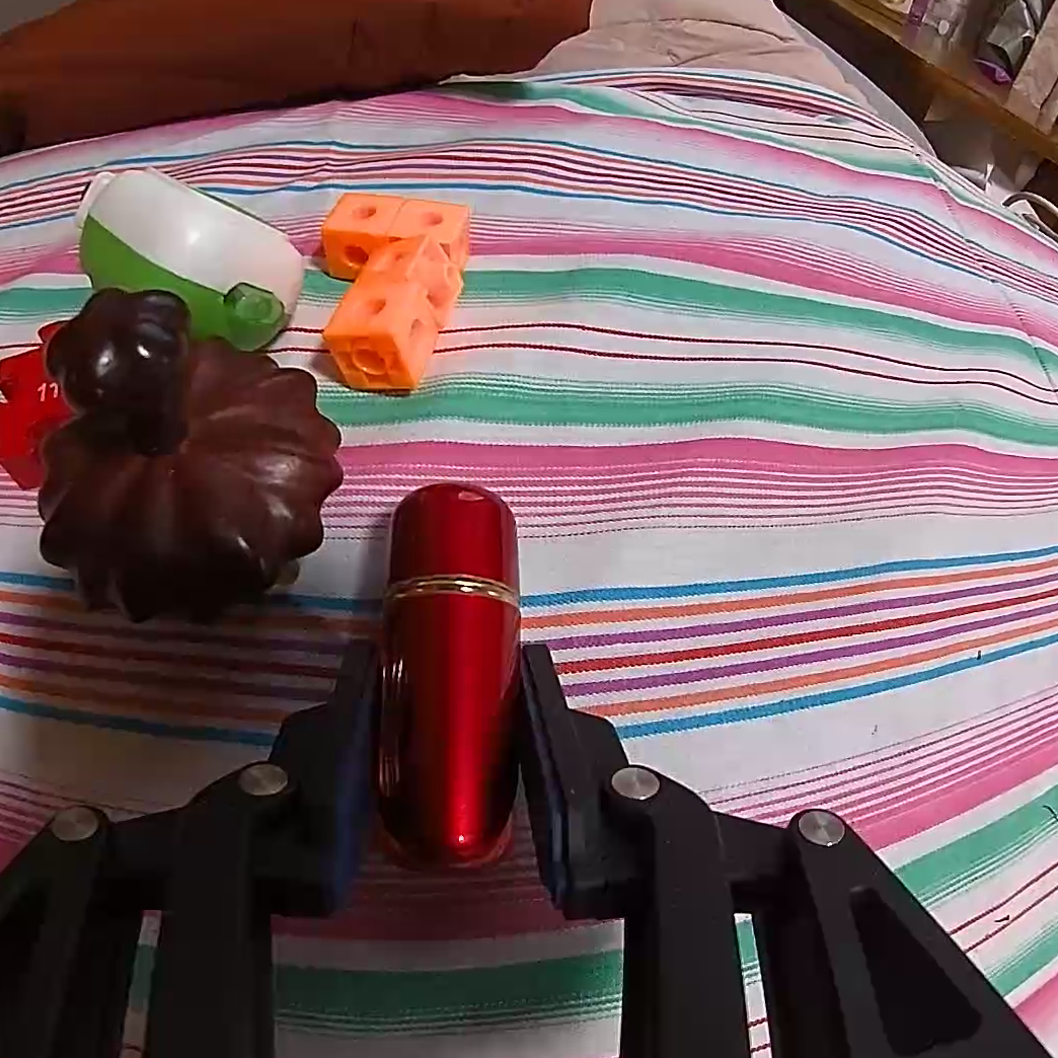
Say which is nearer to the lens: the brown blanket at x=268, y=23 or the dark brown pumpkin. The dark brown pumpkin
The red die — depth? Give it in m. 0.133 m
The red die at x=29, y=408 to the dark brown pumpkin at x=186, y=479, how far? Give it in m. 0.071 m
check: width of the red lipstick tube < 0.012 m? True or false? False
